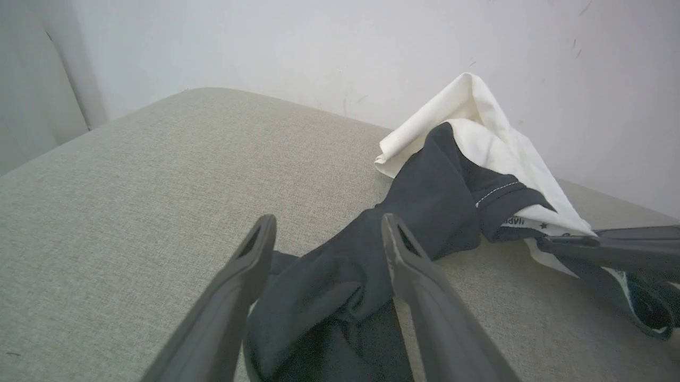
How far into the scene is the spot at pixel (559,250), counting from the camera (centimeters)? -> Depth: 17.9 centimeters.
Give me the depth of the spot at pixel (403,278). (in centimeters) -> Maybe 7.8 centimeters.
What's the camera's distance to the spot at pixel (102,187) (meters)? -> Somewhere near 0.226 meters.
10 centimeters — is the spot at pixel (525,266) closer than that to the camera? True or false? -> False.
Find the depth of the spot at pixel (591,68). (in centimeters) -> Maybe 46.5 centimeters.
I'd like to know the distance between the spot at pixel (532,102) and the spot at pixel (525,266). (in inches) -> Estimated: 17.7 inches.
